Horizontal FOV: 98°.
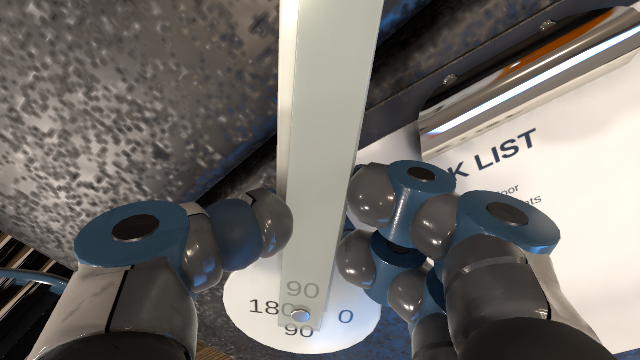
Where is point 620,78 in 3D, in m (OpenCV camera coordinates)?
(0.144, -0.049, 0.135)

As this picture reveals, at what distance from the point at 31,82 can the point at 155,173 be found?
0.235 feet

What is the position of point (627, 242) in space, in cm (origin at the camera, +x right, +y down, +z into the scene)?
(20.4, 4.2, 18.7)

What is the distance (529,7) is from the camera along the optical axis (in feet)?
0.414

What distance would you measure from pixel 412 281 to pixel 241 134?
0.117m

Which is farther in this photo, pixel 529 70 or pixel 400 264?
pixel 529 70

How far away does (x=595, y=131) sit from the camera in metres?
0.149

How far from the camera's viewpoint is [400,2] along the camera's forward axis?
127mm

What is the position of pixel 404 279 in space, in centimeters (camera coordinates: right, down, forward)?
(2.8, 3.3, 9.4)

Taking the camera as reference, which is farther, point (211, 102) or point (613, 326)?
point (613, 326)

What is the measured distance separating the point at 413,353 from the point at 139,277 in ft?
0.244

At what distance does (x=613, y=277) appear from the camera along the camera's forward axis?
0.204 m

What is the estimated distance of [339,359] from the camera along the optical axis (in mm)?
273

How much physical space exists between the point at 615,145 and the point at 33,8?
0.974ft

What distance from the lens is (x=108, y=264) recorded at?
6.4cm

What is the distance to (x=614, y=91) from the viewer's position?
138 mm

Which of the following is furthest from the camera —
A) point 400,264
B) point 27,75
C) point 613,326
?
point 613,326

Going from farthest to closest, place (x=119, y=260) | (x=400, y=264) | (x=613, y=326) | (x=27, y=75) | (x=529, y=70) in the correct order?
(x=613, y=326) → (x=27, y=75) → (x=529, y=70) → (x=400, y=264) → (x=119, y=260)

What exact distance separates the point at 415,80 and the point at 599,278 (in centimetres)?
20.7

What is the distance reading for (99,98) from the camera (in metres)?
0.148

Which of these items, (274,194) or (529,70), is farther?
(529,70)

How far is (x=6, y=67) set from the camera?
140 millimetres

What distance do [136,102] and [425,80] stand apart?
15.0 centimetres
